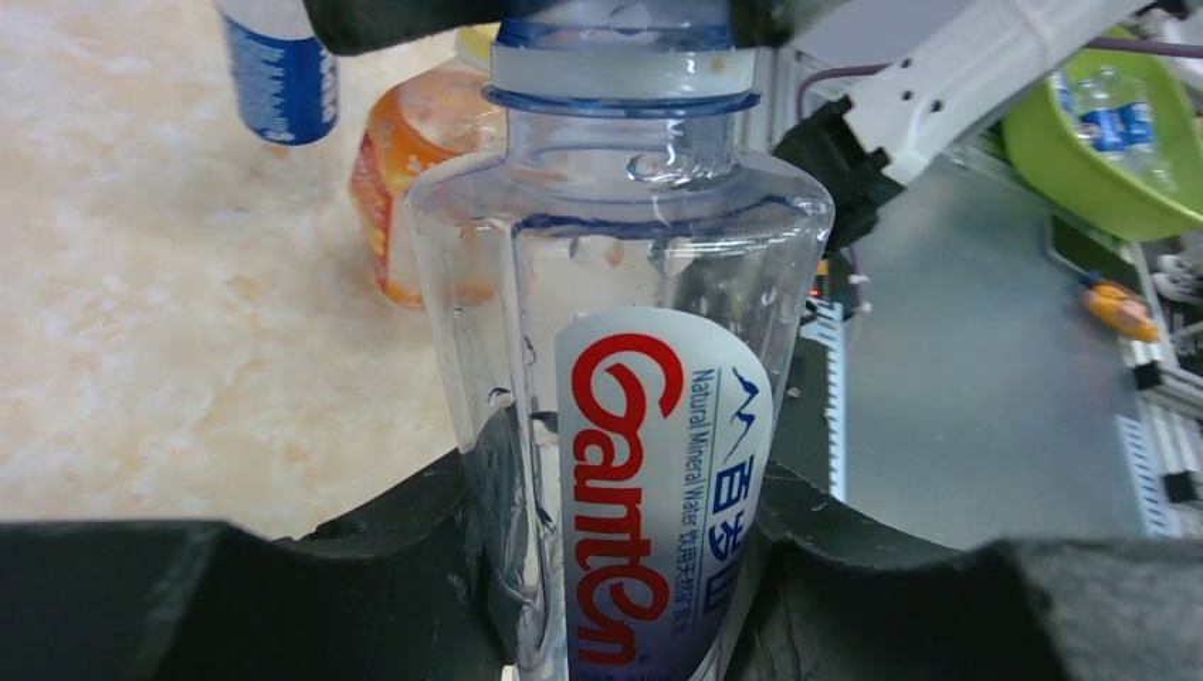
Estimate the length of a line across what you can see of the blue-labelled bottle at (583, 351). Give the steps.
Real size ≈ 4.5 cm
Edges: (445, 384), (803, 301)
Size in pixels = √((803 − 445)² + (384 − 301)²) = 367 px
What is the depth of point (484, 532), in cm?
9.0
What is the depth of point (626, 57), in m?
0.062
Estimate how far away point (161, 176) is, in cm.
39.0
